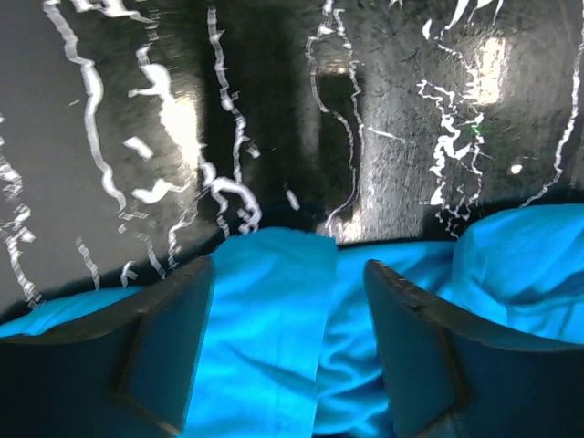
Operator: From this vantage point, how far off is the spot at (x=311, y=393)? Answer in a sentence.
Robot: I'd estimate 7.4 inches.
Operator: What's the spatial distance between the spot at (x=558, y=334) and the spot at (x=311, y=393)? Tell me briefly.
Robot: Best guess: 4.9 inches.
Operator: i need the depth for the spot at (x=257, y=357)
Answer in a sentence.
Robot: It's 6.9 inches away.
Operator: What's the extra depth of the spot at (x=354, y=260) beyond the spot at (x=126, y=308)? Tell me briefly.
Robot: Roughly 3.4 inches farther from the camera.
Operator: What's the distance to the spot at (x=287, y=307) from the camera position? Tell me briefly.
Robot: 6.4 inches or so.
Operator: What distance separates the spot at (x=558, y=334) from the camera? Answer in a sentence.
Robot: The spot at (x=558, y=334) sits about 6.6 inches away.
